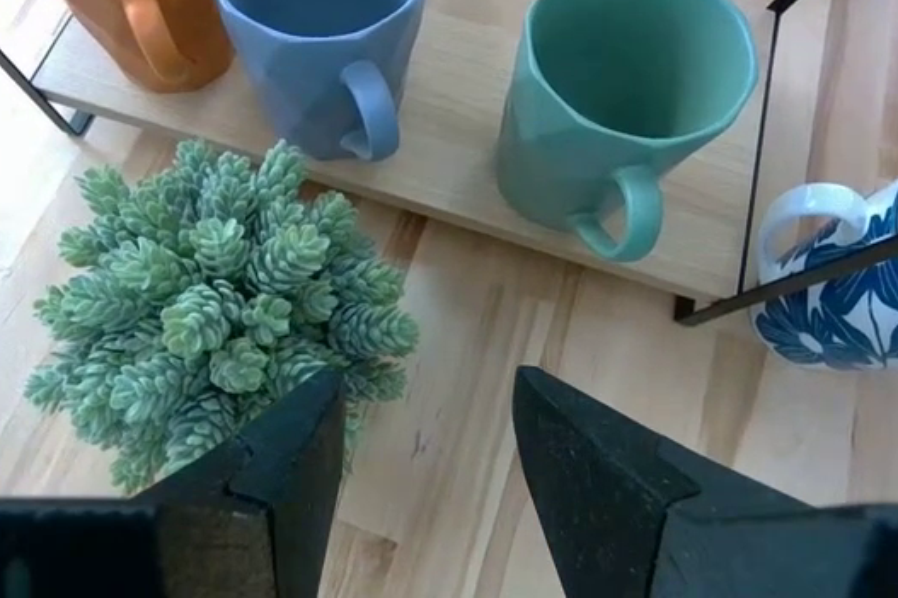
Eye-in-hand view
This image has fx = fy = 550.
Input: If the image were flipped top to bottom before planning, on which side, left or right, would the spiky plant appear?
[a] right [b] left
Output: [b]
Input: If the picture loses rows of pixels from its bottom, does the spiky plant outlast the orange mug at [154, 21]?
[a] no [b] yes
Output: [a]
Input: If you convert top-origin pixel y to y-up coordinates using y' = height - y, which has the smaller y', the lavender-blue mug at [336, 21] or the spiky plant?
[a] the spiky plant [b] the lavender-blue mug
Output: [a]
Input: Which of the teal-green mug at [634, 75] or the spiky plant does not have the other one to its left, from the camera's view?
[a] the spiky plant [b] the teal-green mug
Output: [a]
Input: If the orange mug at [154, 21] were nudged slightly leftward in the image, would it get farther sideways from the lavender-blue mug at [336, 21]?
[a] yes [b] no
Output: [a]
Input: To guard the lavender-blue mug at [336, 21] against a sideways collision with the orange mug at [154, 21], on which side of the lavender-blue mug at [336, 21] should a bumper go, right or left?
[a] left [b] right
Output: [a]
